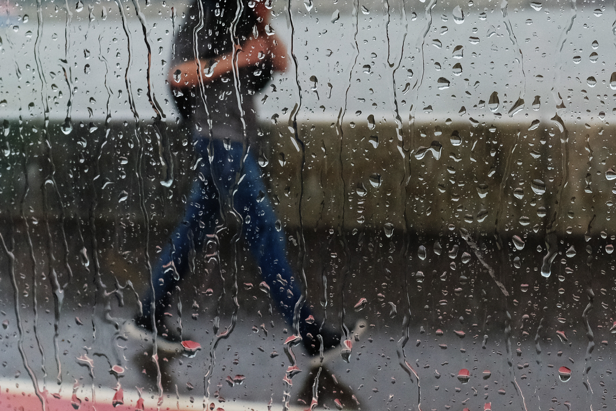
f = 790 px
Prompt: Find the distance between the white sneaker seen at (157, 341) and the camera. Report lengths in m.
Response: Roughly 3.47 m

Prompt: Could you tell me how far apart the black t-shirt seen at (213, 42) and the blue jeans seen at (258, 232) really are (m)?
Response: Roughly 0.84 m

Prompt: camera to the spot at (261, 131) distance pls
Report lengths in m.
Response: Roughly 3.34 m

Prompt: Need depth of the spot at (483, 169) from the camera. Report lengths in m.
Response: Roughly 3.18 m

Prompt: What's the camera depth reading for the black t-shirt (m)?
Response: Roughly 3.36 m

Prompt: How far back from the lens is the blurred person walking (m)?
Response: Roughly 3.38 m

Prompt: Depth of the blue jeans from the viewer (m)?
Response: Roughly 3.36 m

